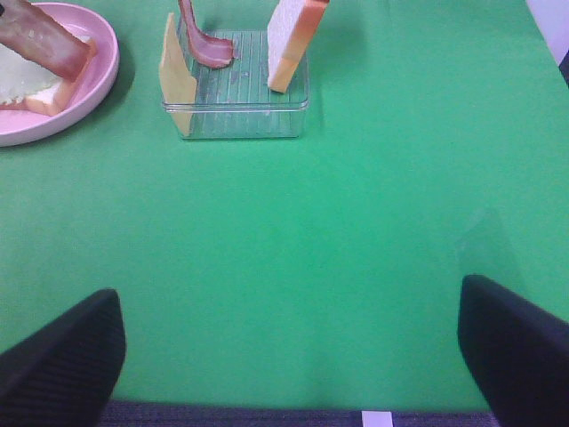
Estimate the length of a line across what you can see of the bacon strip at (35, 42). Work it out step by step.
True span ≈ 4.6 cm
Edges: (26, 58), (51, 18)
Apparent span = √((51 - 26)² + (58 - 18)²) = 47 px
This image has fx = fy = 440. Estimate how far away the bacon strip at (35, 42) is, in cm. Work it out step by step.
Distance from the camera = focal length · true span / apparent span = 440 · 4.6 / 47 = 43.1 cm
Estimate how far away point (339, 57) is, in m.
0.503
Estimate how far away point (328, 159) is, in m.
0.421
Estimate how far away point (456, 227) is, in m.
0.377
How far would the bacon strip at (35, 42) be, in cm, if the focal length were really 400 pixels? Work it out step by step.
Distance from the camera = focal length · true span / apparent span = 400 · 4.6 / 47 = 39.1 cm
